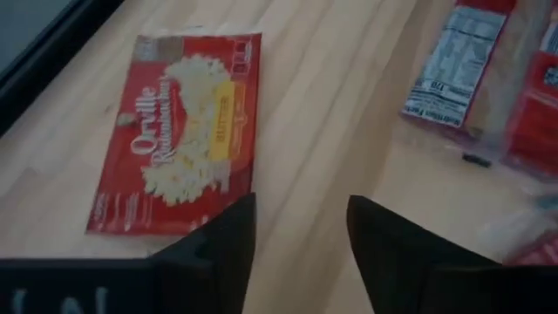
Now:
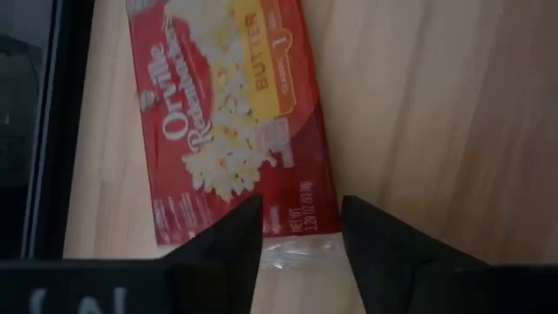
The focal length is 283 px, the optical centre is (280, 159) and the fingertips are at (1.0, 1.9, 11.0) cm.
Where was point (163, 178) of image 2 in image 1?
[118, 178]
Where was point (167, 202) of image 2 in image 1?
[114, 198]
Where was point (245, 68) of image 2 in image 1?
[212, 125]
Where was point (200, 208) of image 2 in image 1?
[144, 207]
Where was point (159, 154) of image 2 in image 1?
[121, 160]
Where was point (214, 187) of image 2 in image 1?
[163, 195]
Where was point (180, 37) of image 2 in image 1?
[171, 90]
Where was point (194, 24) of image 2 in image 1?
[185, 87]
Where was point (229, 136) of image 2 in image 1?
[187, 163]
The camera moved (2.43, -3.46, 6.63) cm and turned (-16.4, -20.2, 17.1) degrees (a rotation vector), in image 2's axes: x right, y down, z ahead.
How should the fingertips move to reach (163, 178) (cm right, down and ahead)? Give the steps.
Match in image 1: (118, 178)
Lens distortion: small
With the camera's turn undone = (118, 178) rotated by (16.4, 20.2, -17.1) degrees = (231, 127)
Parallax in x = 231 - 163 = 68 px
Pixels from centre = 231 - 280 = -49 px
Depth = (focal length × move right - pixels from centre × move ahead) / parallax = (283 × 2.43 - (-49) × 6.63) / 68 = (687.69 - (-324.87)) / 68 = 1012.56 / 68 = 14.9 cm
Right of the camera = (x - centre x) × depth / focal length = (163 - 280) × 14.9 / 283 = -6.2 cm
Down from the camera = (y - centre y) × depth / focal length = (178 - 159) × 14.9 / 283 = 1.0 cm
Offset = (right, down, depth) - fingertips = (-6.2, 1.0, 14.9) - (1.0, 1.9, 11.0) = (-7.2, -0.9, 3.9) cm
Would closing now pinch that exact spot? no
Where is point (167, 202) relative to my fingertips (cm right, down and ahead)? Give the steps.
Match in image 1: (114, 198)
Lens distortion: small
With the camera's turn undone = (114, 198) rotated by (16.4, 20.2, -17.1) degrees = (234, 144)
Parallax in x = 234 - 167 = 67 px
Pixels from centre = 234 - 280 = -46 px
Depth = (focal length × move right - pixels from centre × move ahead) / parallax = (283 × 2.43 - (-46) × 6.63) / 67 = (687.69 - (-304.98)) / 67 = 992.67 / 67 = 14.8 cm
Right of the camera = (x - centre x) × depth / focal length = (167 - 280) × 14.8 / 283 = -5.9 cm
Down from the camera = (y - centre y) × depth / focal length = (202 - 159) × 14.8 / 283 = 2.2 cm
Offset = (right, down, depth) - fingertips = (-5.9, 2.2, 14.8) - (1.0, 1.9, 11.0) = (-6.9, 0.3, 3.8) cm
Would closing now pinch that exact spot? no
